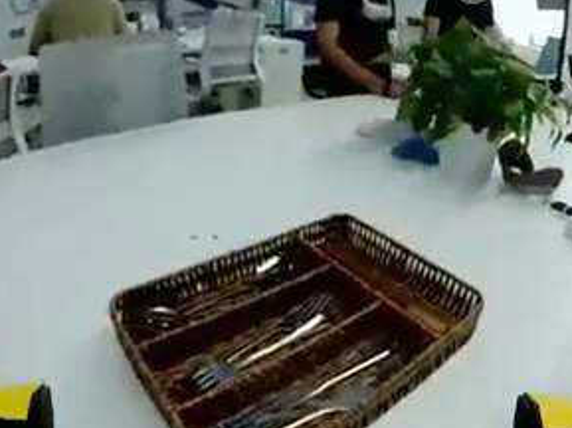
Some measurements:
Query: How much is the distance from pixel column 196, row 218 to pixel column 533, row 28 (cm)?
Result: My estimate is 514.6 cm.
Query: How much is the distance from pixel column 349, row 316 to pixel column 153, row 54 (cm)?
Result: My estimate is 102.8 cm.
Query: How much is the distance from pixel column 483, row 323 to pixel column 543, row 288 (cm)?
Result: My estimate is 14.5 cm.
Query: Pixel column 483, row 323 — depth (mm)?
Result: I'd say 468 mm.
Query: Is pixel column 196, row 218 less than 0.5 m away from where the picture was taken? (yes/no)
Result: no
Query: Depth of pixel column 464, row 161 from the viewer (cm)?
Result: Pixel column 464, row 161 sits about 84.2 cm away.
